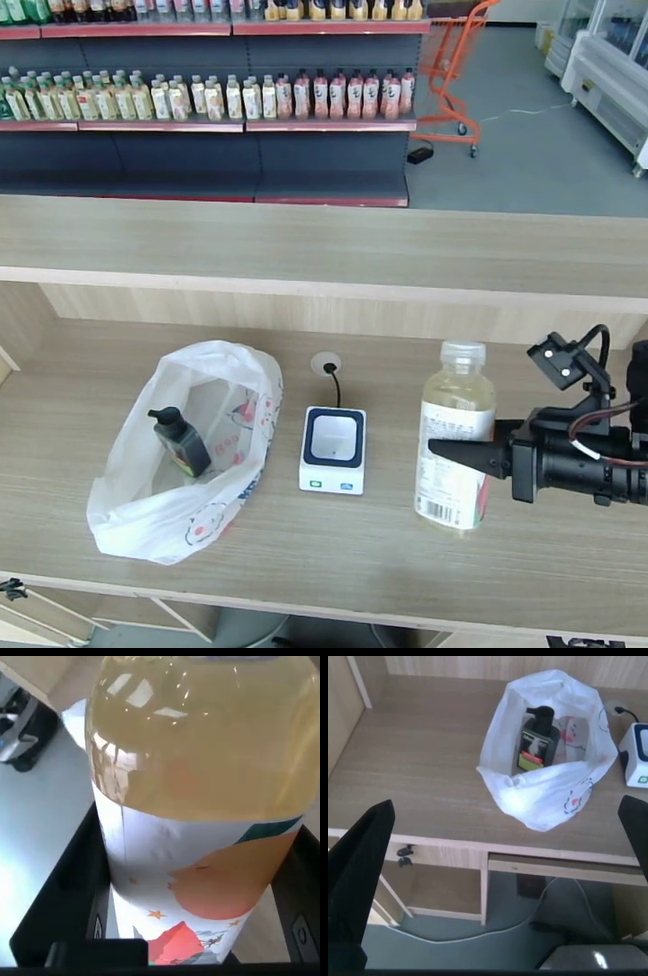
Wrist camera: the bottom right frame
Could you tell me the width of the bag at pixel <550, 753> (centimetres)? Roughly is fine. Somewhere near 22 cm.
What's the depth of the bag at pixel <550, 753> in this frame (centimetres)? Roughly is fine. It's roughly 52 cm from the lens.
